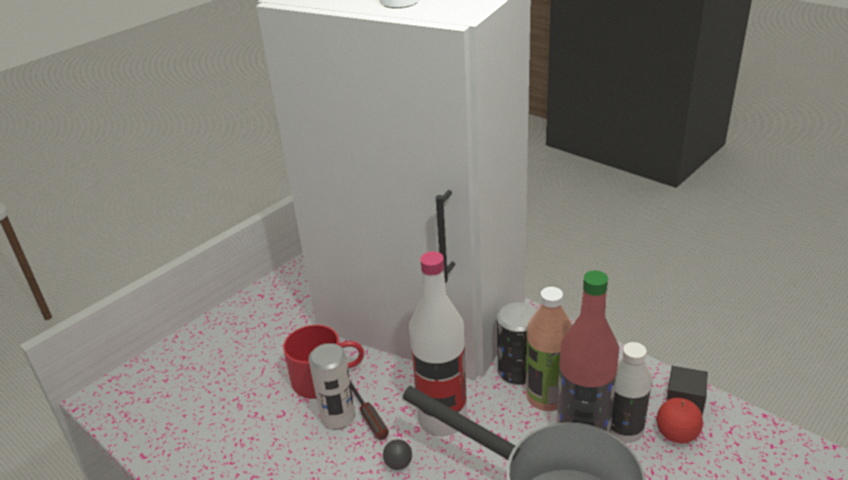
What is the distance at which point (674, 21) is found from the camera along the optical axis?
2823 mm

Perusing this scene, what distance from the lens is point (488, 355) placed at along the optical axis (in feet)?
4.02

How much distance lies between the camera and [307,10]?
0.98 metres

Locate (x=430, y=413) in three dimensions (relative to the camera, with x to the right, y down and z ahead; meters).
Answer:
(0.009, 0.234, 1.030)

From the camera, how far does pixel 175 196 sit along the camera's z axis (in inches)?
132.23

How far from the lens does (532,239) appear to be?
2.93m

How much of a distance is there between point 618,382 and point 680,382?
13.3 centimetres

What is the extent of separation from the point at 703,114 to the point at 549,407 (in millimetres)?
2288

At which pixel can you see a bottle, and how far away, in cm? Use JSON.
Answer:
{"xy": [631, 394], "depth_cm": 104.6}

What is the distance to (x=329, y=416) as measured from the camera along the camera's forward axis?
1135 millimetres

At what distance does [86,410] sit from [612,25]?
246.6 cm

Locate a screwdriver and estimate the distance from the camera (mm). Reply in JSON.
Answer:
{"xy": [371, 417], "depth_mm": 1145}

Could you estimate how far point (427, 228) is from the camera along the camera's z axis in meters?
1.09

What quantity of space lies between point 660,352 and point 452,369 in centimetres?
150.7

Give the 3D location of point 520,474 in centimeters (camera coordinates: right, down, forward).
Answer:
(13.0, 31.6, 102.6)

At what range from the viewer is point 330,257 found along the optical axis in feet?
4.00

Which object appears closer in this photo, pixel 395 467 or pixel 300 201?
pixel 395 467

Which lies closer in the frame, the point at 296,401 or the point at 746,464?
the point at 746,464

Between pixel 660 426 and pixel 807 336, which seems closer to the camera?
pixel 660 426
